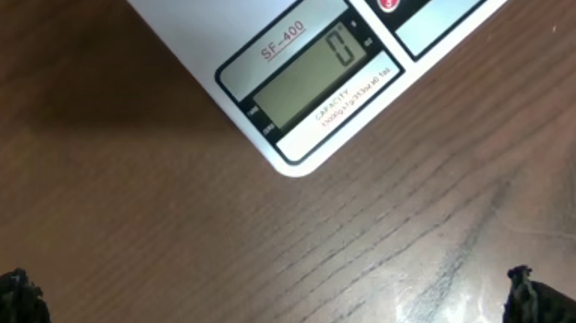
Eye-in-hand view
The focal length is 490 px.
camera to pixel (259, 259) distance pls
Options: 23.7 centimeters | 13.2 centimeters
23.7 centimeters
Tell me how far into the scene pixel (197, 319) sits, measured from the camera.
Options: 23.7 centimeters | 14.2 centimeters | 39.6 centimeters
23.7 centimeters
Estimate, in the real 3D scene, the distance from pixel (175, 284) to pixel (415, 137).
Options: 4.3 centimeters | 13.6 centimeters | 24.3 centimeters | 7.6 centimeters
13.6 centimeters
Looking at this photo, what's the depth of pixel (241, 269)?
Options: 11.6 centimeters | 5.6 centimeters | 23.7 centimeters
23.7 centimeters
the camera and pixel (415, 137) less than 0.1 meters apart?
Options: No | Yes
No
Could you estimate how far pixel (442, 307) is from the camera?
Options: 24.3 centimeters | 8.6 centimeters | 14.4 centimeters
24.3 centimeters
